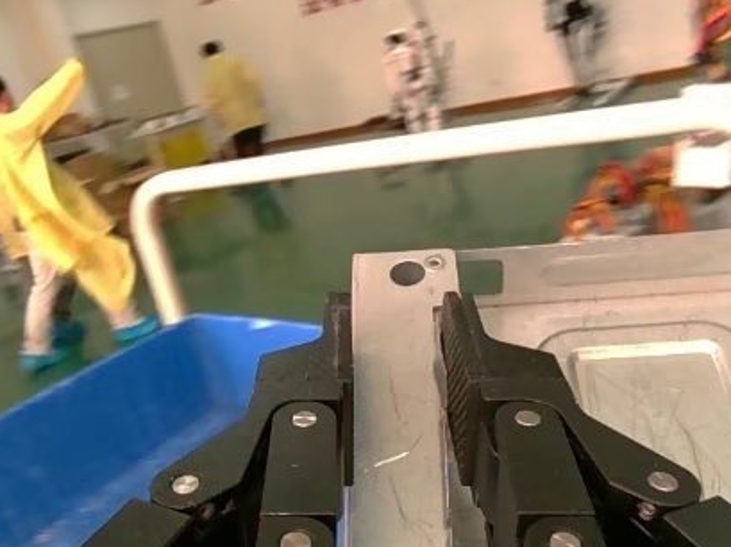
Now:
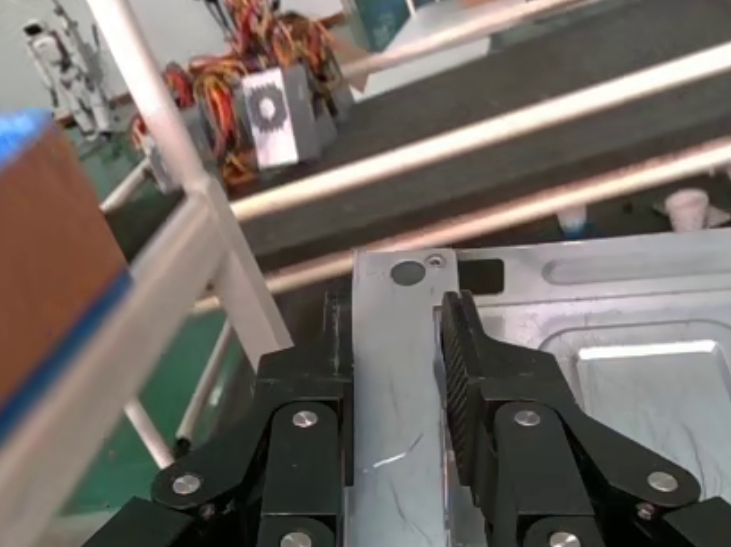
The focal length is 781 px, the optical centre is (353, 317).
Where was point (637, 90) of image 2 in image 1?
out of view
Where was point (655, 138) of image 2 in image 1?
out of view
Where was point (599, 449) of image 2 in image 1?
on the gripper
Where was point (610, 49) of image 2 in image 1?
out of view
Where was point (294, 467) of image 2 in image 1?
on the gripper
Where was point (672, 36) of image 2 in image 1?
out of view
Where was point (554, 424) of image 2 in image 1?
on the gripper
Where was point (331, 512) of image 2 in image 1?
on the gripper
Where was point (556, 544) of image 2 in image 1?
on the gripper
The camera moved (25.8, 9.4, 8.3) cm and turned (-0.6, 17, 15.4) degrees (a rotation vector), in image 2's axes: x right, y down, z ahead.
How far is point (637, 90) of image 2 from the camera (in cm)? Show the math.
In image 1: out of view, so can't triangulate
Depth by eye ≈ 90.5 cm
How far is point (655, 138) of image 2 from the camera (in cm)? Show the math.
In image 1: out of view, so can't triangulate
Depth by eye ≈ 92.3 cm
